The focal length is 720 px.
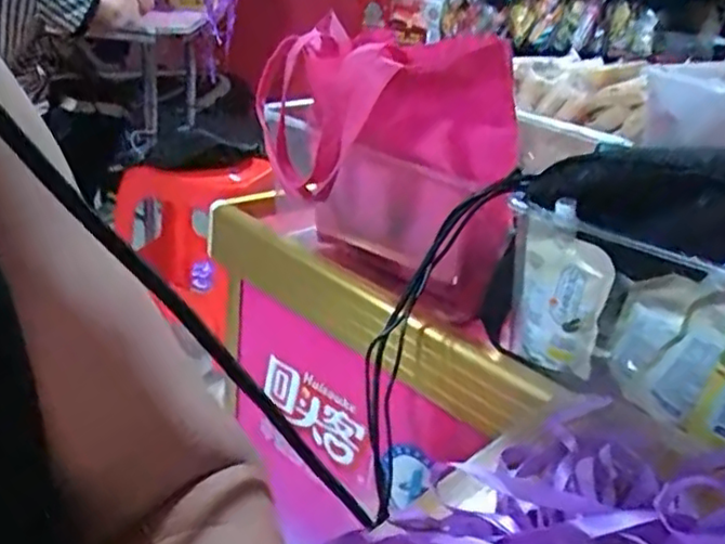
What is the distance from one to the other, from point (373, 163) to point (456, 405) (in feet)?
0.778

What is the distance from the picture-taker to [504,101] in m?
0.576

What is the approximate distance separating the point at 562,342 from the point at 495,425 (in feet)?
0.290

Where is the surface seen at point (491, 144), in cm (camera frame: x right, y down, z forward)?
(10.6, -10.4, 58.5)

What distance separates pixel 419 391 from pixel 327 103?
263 millimetres

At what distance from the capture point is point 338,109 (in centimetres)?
59.9

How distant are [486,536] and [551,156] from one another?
0.632 m

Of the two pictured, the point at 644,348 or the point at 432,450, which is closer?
the point at 644,348

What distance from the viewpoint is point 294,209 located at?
76.5 cm

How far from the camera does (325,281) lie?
709 mm

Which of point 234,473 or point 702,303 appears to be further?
point 702,303

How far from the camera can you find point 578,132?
83.4cm

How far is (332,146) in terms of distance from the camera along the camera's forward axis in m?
0.610

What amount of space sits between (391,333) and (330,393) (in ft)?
0.538

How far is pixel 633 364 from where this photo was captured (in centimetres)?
56.6

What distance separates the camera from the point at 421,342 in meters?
0.618

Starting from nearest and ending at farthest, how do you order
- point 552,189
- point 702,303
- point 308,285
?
point 702,303 < point 552,189 < point 308,285

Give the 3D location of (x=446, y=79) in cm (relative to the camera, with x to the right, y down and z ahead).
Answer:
(7.2, -16.5, 61.3)

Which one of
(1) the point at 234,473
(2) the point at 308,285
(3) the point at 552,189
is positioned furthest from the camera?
(2) the point at 308,285

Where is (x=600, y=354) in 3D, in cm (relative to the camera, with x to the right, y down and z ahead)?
(19.7, 6.9, 59.2)

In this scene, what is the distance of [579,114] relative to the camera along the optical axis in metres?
0.859

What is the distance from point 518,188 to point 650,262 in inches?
4.56

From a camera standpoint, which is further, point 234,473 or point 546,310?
point 546,310
